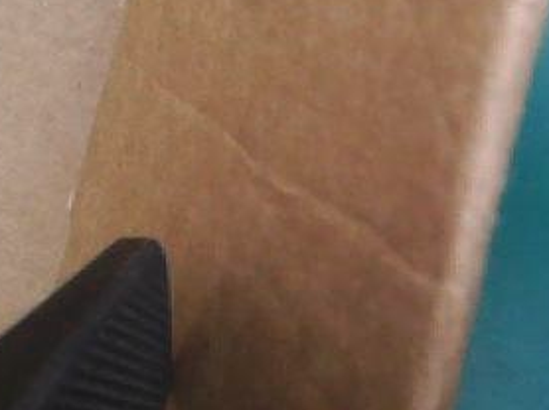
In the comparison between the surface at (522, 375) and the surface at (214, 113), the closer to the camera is the surface at (214, 113).
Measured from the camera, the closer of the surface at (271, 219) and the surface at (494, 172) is the surface at (494, 172).
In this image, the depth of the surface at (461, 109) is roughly 9 cm.
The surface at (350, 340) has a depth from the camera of 10 cm.
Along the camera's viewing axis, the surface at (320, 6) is 11 cm out.
